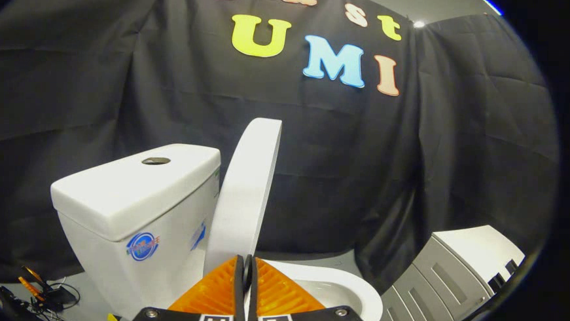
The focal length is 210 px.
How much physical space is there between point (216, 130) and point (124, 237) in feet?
2.875

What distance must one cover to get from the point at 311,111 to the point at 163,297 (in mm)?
1020

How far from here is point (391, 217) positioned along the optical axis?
3.891 feet

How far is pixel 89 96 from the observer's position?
1.859 feet

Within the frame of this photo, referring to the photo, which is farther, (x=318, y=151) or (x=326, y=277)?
(x=318, y=151)

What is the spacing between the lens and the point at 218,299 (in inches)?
3.14

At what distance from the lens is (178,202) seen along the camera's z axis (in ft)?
0.791

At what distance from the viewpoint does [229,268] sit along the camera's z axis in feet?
0.369

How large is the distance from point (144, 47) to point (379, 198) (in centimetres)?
163.2

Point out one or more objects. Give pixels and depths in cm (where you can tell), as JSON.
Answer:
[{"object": "tank", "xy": [140, 200], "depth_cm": 16.4}, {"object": "floor", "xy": [88, 304]}, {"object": "toilet lid", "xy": [248, 187]}, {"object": "round blue sticker", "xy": [143, 247], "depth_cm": 16.8}, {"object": "pale grey cabinet", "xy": [454, 278]}, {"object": "white toilet bowl", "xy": [349, 291], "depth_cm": 40.2}]

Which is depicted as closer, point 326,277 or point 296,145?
point 326,277

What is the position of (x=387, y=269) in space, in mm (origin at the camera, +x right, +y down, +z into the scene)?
(689, 771, 1090)

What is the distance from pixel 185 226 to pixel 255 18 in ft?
3.995

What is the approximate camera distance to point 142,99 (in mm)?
791

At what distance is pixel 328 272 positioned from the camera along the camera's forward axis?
0.453m

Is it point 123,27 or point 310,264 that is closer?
point 123,27

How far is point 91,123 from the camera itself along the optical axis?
60.4 centimetres

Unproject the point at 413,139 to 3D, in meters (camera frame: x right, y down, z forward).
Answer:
(0.780, -0.148, 1.124)
